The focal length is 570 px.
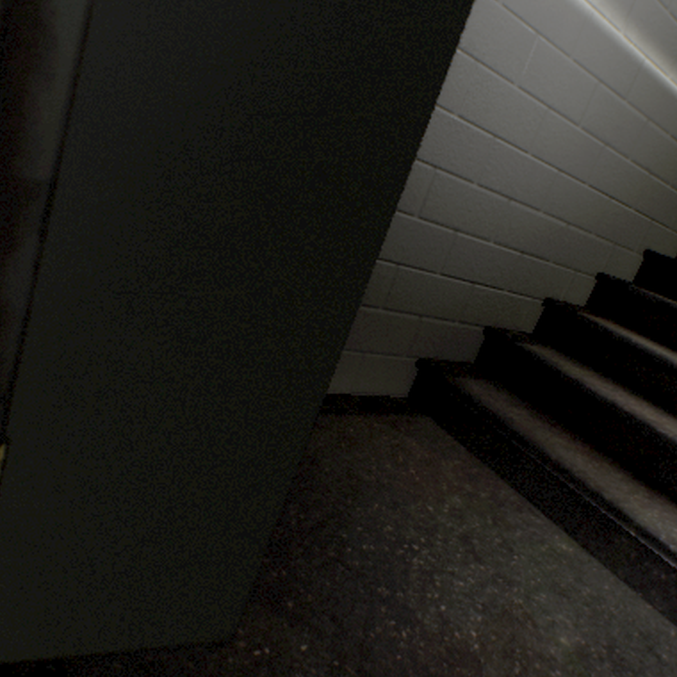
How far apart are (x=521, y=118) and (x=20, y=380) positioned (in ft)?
5.87

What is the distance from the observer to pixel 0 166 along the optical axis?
53 centimetres

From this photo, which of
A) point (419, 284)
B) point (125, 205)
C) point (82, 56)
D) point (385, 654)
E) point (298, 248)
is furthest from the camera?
point (419, 284)

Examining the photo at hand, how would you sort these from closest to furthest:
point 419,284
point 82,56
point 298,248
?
point 82,56 < point 298,248 < point 419,284

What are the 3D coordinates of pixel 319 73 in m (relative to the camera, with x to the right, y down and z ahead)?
(-0.02, -0.29, 0.62)

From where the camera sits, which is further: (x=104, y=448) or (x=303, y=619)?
(x=303, y=619)

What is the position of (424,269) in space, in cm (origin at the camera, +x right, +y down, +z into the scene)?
(31, -24, 199)

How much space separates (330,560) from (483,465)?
855 millimetres

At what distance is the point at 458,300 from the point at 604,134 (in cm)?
87

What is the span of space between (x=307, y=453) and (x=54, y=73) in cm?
121

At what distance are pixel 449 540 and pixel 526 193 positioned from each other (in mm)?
1317

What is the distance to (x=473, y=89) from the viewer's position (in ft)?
5.78

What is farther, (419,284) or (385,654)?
(419,284)

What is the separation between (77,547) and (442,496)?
1.08 metres

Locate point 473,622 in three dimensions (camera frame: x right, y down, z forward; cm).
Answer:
(28, 59, 117)

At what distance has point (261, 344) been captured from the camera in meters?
0.73

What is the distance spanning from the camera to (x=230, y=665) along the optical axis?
901mm

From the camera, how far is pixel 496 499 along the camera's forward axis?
1698 mm

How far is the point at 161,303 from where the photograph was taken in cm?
66

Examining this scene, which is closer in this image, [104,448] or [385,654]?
[104,448]

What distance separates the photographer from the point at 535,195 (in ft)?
6.95

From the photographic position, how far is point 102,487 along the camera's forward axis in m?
0.73

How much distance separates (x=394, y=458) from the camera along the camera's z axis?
1.72 m
